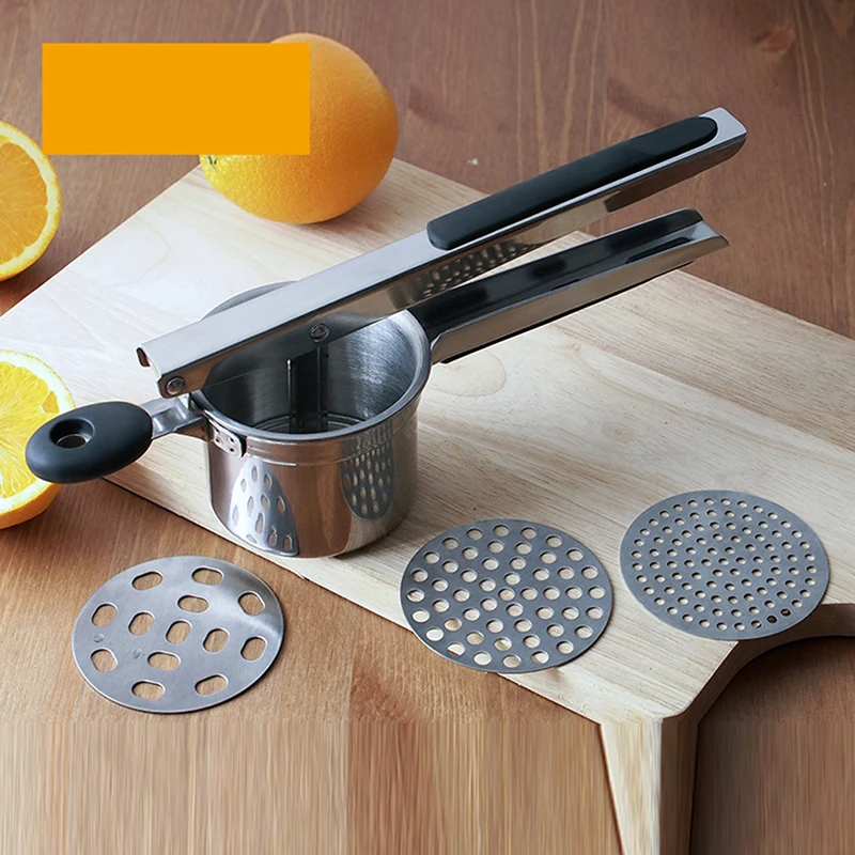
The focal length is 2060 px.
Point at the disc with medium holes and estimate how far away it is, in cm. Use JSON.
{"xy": [506, 596], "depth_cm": 74.9}
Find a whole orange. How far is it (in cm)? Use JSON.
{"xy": [330, 142], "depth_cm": 87.0}
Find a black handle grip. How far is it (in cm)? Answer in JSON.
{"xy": [569, 182], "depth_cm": 75.9}
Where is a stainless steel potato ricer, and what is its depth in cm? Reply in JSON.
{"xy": [379, 344], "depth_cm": 77.4}
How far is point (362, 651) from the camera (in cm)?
73.6
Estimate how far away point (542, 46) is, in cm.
110.0
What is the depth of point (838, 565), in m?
0.765
